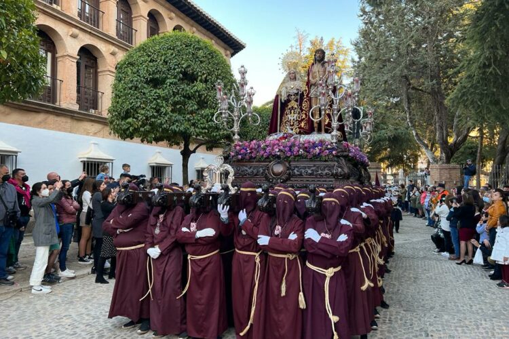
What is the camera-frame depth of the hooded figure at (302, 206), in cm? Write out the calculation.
Edges: (303, 190), (301, 218)
Actual size parallel to the image plane ≈ 35.3 cm
Size in pixels = sqrt((303 - 301)^2 + (218 - 190)^2) = 28 px
Focal length ≈ 370 px
Depth = focal length * actual size / size in pixels = 370 * 35.3 / 28 = 466.5 cm
